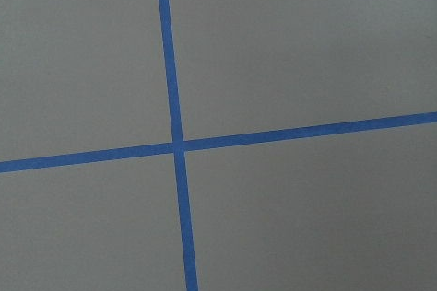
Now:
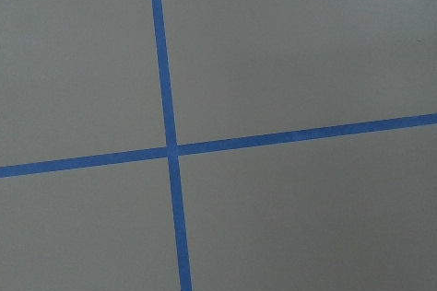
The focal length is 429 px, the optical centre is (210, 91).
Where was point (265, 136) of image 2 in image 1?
[272, 133]
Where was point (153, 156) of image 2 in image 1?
[159, 151]
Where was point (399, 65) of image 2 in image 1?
[408, 62]
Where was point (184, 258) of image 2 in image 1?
[190, 254]
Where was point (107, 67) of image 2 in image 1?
[113, 62]
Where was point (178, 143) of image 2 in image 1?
[184, 138]
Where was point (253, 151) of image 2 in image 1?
[260, 147]
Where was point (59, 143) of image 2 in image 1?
[64, 137]
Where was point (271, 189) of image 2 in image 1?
[278, 186]
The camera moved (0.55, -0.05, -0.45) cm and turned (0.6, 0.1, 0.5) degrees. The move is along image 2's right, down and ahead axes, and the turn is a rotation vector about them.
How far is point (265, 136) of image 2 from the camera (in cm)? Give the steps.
In image 1: (272, 133)
Lens distortion: small
Corrected for the turn = (272, 133) rotated by (-0.6, -0.1, -0.5) degrees = (272, 137)
Disparity in x = 272 − 265 = 7 px, too small to triangulate
Estimated depth ≈ 40.8 cm
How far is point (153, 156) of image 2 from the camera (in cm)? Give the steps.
In image 1: (159, 151)
Lens distortion: small
Corrected for the turn = (159, 151) rotated by (-0.6, -0.1, -0.5) degrees = (159, 156)
Disparity in x = 159 − 153 = 6 px, too small to triangulate
Estimated depth ≈ 40.4 cm
